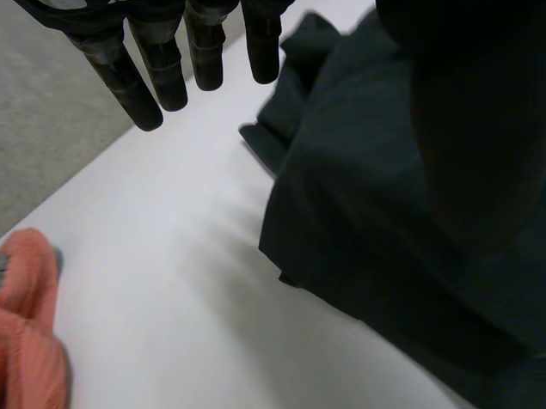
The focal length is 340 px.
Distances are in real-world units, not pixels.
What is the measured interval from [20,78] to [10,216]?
232mm

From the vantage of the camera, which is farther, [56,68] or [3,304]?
[56,68]

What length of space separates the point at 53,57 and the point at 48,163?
0.571 feet

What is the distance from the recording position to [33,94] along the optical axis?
0.53m

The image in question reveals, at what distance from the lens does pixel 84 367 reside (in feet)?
0.85

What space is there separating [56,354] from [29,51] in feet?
1.51

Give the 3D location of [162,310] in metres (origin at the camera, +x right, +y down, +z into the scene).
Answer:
(-0.085, 0.082, 0.260)

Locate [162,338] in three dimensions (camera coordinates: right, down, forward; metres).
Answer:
(-0.080, 0.097, 0.242)

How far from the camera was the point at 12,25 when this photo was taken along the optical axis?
1.564ft

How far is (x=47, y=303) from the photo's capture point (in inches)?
12.99

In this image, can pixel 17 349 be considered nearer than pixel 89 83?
Yes

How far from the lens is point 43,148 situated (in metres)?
0.56

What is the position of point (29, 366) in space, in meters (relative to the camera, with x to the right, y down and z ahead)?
(-0.180, 0.120, 0.247)

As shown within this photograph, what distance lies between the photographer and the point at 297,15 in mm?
615

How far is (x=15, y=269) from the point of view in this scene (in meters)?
0.32

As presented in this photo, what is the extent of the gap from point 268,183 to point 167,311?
0.14 m

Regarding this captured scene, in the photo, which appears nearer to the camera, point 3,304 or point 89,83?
point 3,304

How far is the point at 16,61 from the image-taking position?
19.54 inches

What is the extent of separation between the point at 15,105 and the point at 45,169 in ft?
0.36

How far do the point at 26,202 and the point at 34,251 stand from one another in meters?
0.30

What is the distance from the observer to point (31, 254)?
0.34 m
